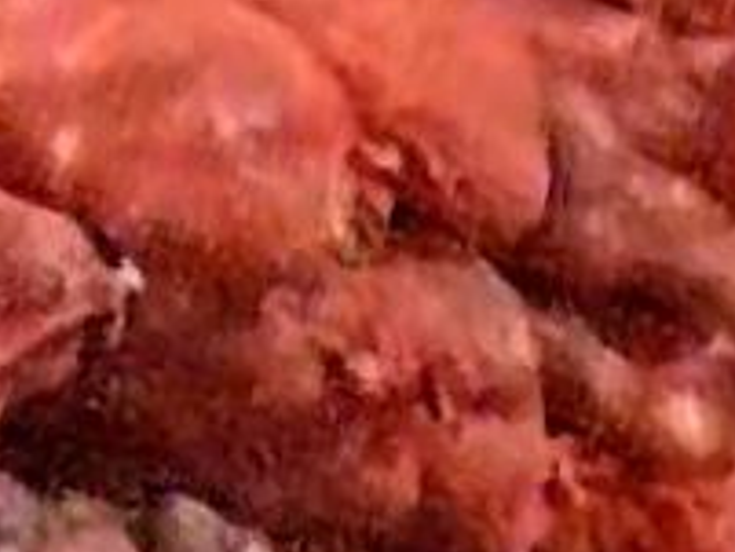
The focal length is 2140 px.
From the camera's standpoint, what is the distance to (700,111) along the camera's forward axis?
161.9 cm

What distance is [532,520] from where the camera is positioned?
4.905 feet

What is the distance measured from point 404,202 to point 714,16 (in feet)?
0.975

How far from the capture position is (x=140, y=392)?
4.578ft

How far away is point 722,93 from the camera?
62.63 inches

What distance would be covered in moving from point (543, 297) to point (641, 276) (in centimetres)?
7.0

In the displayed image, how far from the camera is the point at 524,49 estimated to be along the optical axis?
1.573 metres

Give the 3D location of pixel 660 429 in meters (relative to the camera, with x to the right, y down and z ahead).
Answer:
(0.204, 0.107, 1.551)

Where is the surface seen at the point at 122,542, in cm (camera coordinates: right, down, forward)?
(-14.6, 15.9, 127.5)

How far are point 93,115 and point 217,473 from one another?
25.5 cm

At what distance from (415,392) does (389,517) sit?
0.085m

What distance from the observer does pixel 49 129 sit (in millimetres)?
1335

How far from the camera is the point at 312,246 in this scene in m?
1.347

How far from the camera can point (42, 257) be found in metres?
1.290

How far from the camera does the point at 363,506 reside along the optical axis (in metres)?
1.416

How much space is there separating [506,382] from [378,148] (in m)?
0.175

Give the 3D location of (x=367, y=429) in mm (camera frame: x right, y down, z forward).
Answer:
(-1, 99, 1403)
